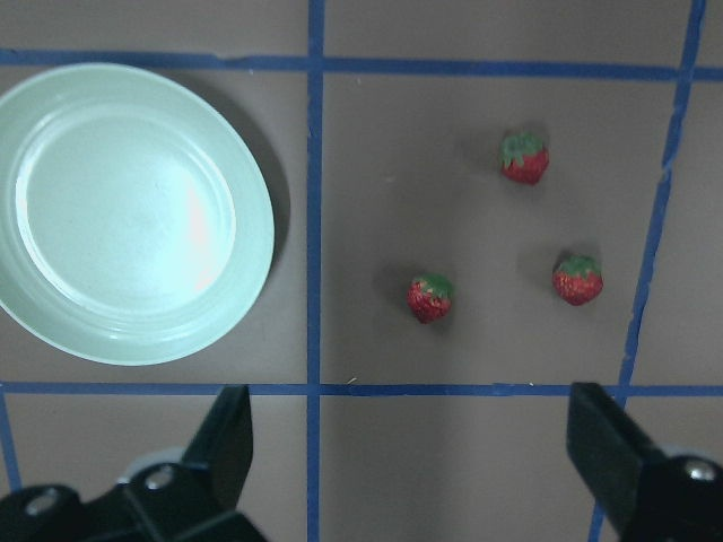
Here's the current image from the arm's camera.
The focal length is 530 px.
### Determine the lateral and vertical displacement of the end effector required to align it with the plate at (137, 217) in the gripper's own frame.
172 mm left, 32 mm up

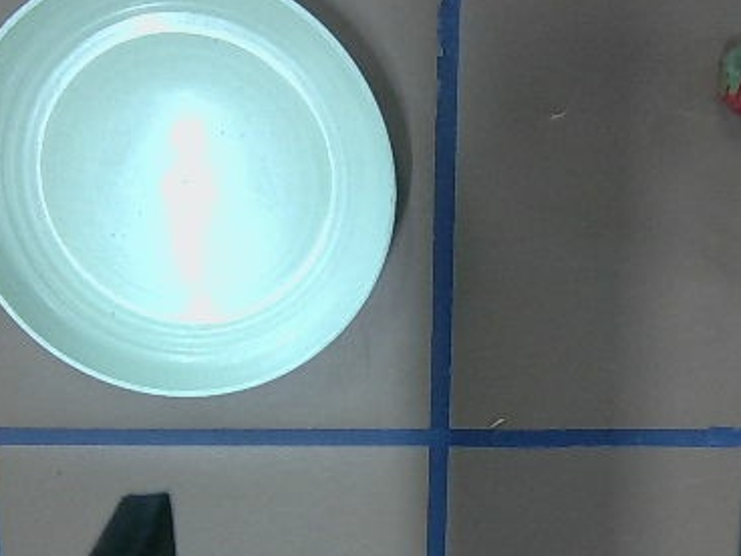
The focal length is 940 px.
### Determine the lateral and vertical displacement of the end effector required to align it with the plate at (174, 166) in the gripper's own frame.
117 mm left, 32 mm up

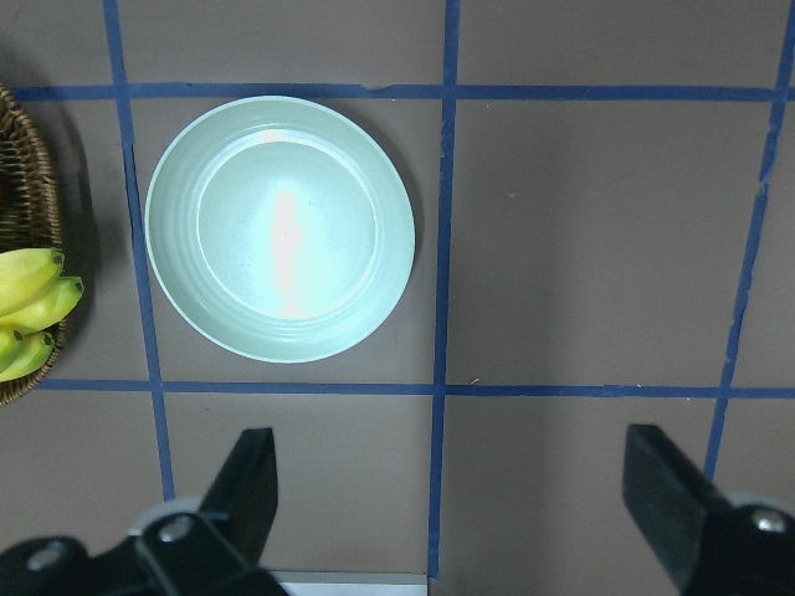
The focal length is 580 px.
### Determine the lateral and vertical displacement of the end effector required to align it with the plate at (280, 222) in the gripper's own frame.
115 mm left, 34 mm up

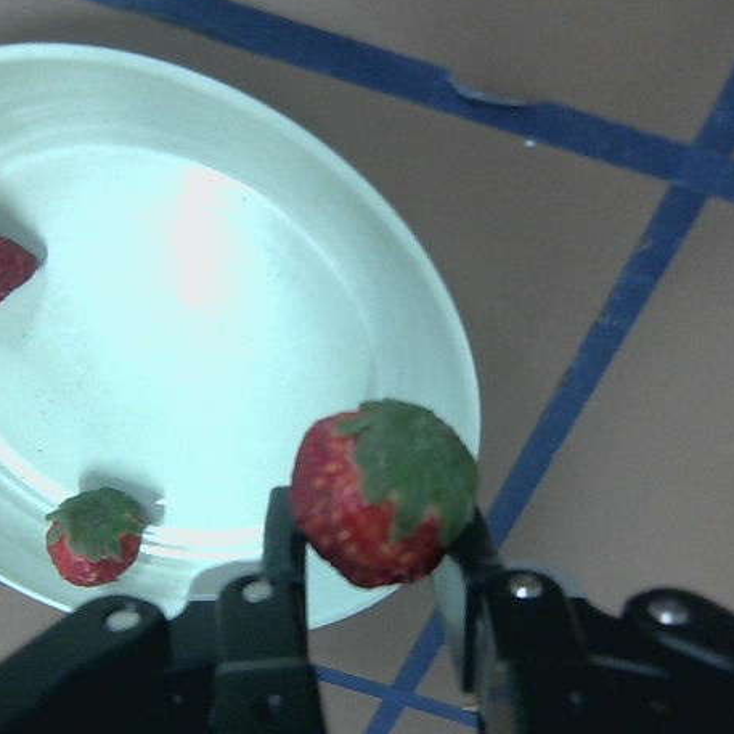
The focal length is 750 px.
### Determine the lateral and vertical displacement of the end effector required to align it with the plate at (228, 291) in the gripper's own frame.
38 mm left, 42 mm up

